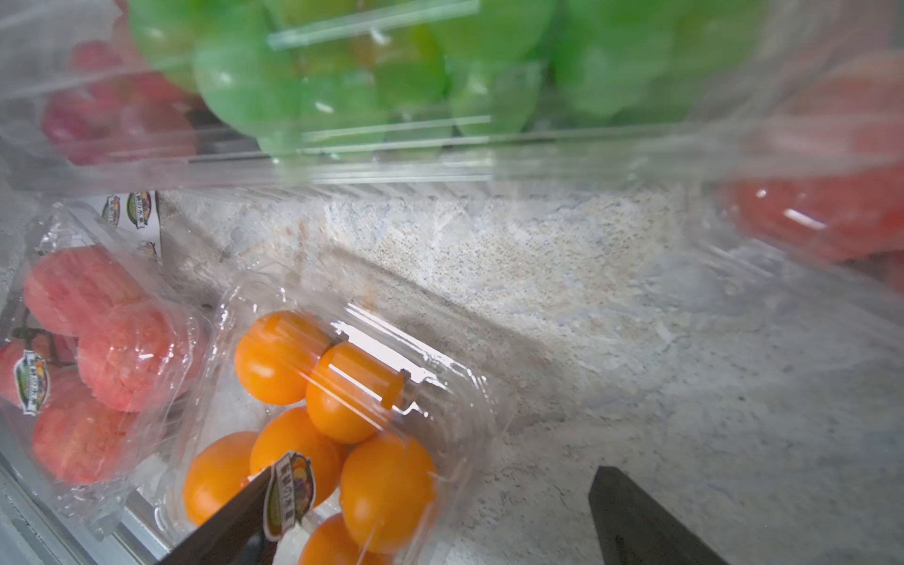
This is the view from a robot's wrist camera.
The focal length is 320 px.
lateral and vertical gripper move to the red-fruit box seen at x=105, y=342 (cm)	left 13.2, up 1.9
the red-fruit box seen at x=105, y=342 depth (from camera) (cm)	12.5
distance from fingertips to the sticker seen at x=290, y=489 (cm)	4.3
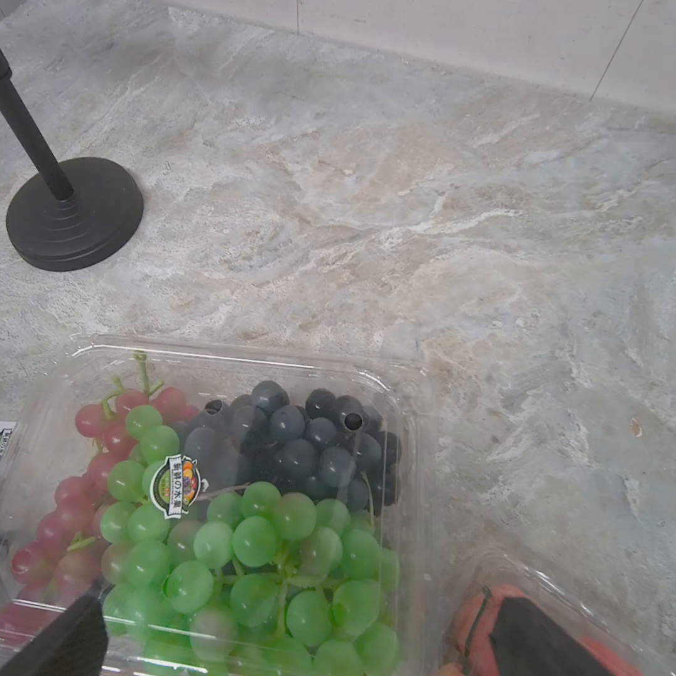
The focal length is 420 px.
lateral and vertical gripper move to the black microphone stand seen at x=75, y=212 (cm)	left 19.1, up 4.4
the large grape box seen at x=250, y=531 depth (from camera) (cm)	17.7
